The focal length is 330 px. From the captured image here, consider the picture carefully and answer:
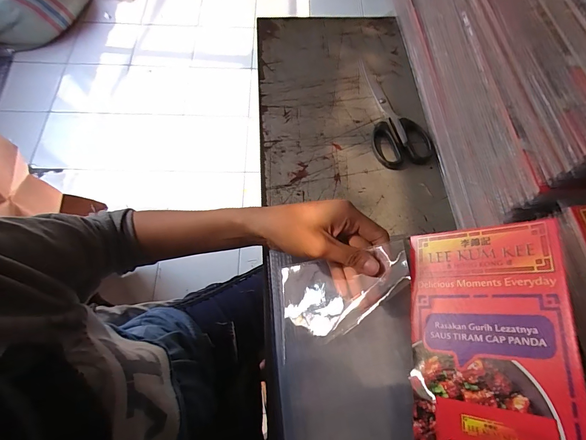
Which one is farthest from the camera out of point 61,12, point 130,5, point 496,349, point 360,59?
point 130,5

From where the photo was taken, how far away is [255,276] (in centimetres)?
61.6

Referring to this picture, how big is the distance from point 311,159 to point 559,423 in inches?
13.06

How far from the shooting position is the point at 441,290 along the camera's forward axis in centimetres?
26.6

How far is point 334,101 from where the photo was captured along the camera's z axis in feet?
1.542

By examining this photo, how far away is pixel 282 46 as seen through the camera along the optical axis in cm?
50.8

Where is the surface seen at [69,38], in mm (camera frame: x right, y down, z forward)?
(-1041, -847, 1545)

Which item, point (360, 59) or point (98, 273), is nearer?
point (98, 273)

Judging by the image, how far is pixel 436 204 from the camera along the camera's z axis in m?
0.404

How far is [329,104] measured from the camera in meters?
0.470

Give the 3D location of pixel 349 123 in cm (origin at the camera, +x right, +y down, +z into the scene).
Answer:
(7.7, -13.2, 45.5)

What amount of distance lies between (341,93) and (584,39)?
0.941ft

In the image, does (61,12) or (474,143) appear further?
(61,12)

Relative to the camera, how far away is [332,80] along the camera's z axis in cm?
48.4

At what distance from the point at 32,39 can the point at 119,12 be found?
530mm

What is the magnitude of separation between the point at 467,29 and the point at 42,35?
1.843m

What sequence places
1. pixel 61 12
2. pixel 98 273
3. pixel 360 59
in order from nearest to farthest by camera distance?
pixel 98 273
pixel 360 59
pixel 61 12

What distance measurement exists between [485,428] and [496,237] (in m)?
0.131

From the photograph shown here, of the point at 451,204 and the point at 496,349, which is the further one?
the point at 451,204

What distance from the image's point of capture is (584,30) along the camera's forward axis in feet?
0.743

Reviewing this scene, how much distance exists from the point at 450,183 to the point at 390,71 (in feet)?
0.682

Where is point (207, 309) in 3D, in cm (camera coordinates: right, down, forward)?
(-14.3, 15.0, 55.5)

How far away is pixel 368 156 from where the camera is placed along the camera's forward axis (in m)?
0.432
